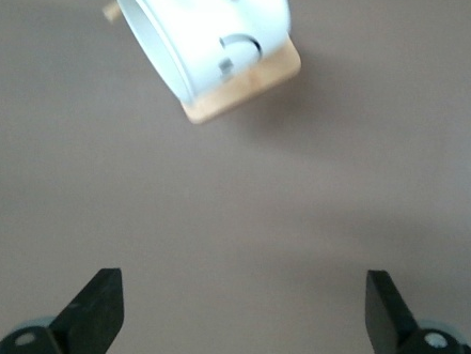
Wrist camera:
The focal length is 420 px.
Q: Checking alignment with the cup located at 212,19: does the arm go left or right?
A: left
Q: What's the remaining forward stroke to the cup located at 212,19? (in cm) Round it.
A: 9
